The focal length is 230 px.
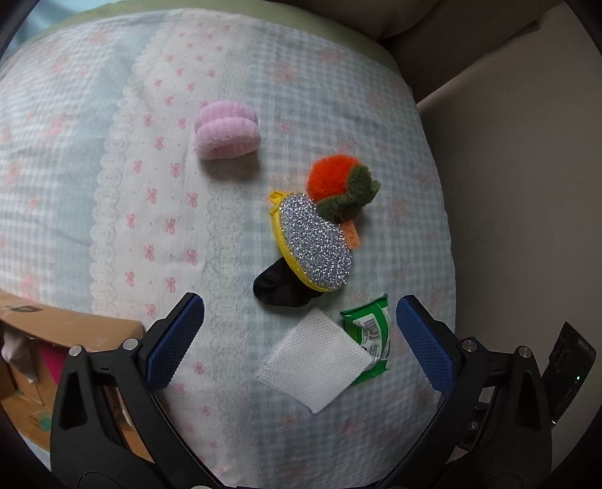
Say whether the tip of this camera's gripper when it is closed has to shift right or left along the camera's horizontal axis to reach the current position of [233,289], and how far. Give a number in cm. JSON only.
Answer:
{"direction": "left", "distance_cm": 7.1}

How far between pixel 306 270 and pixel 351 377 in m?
0.149

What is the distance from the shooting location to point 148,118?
8.40 inches

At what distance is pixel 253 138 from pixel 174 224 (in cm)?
12.1

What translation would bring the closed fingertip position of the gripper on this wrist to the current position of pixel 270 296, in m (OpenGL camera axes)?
(-0.031, -0.031, -0.093)

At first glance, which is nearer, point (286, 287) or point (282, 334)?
point (286, 287)

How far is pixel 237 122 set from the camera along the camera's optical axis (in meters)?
0.205

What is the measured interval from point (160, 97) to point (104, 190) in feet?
0.441

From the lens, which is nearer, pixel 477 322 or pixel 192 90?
pixel 192 90

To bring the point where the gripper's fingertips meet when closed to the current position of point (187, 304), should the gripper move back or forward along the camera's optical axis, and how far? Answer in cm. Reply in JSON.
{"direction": "back", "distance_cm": 3.3}

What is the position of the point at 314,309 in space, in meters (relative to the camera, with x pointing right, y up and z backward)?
(0.016, -0.092, -0.258)

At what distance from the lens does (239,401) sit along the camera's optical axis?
20.8 centimetres

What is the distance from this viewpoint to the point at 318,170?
249 millimetres

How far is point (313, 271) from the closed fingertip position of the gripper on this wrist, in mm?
71

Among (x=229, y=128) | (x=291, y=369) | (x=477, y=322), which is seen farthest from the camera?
(x=477, y=322)

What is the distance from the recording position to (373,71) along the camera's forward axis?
0.369m

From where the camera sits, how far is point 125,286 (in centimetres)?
18.7

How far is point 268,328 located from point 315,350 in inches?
2.60

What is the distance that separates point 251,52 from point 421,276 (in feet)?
1.459

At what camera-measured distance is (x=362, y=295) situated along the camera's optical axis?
286 millimetres

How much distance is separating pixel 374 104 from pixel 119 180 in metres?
0.404

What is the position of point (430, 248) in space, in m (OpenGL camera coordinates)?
(0.217, -0.031, -0.344)

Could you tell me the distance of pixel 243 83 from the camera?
0.875 feet

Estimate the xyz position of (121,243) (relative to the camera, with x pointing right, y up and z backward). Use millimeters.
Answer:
(-191, -14, -191)

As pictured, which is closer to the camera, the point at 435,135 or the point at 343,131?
the point at 343,131

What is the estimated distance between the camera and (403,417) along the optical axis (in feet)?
0.924

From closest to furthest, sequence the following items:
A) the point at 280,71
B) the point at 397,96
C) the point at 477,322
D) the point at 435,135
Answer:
the point at 280,71 → the point at 397,96 → the point at 477,322 → the point at 435,135
